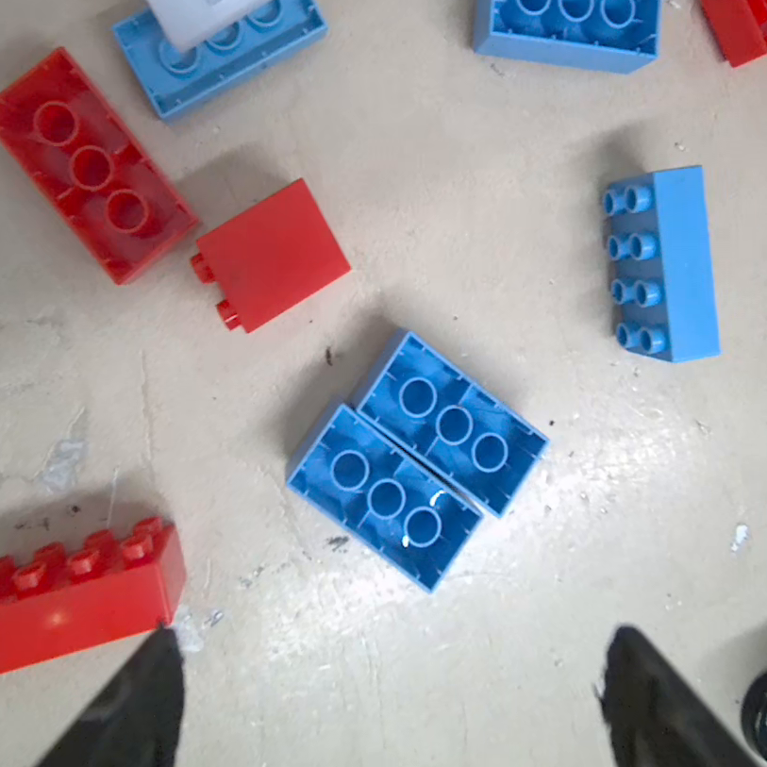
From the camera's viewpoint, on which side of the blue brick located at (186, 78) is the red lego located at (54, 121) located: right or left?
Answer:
left
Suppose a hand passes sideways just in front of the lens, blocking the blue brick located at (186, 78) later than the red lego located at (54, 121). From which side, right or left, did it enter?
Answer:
left
